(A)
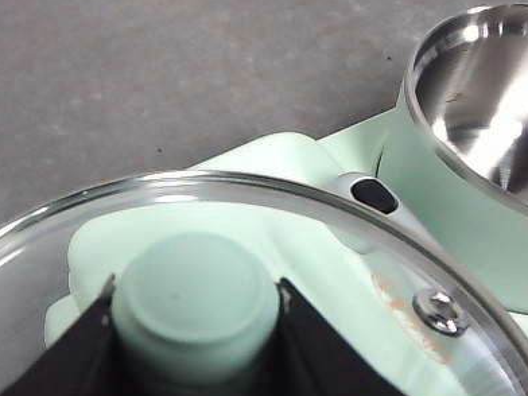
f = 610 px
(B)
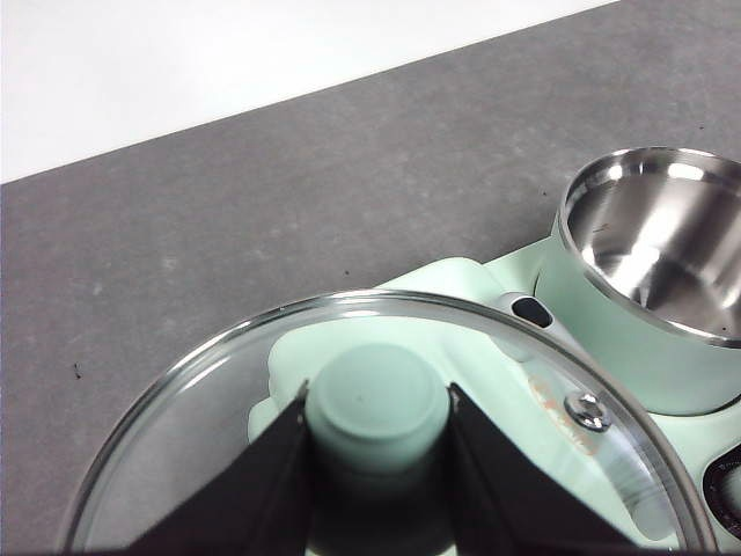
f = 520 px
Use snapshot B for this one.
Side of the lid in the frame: right.
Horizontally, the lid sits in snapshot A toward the right.
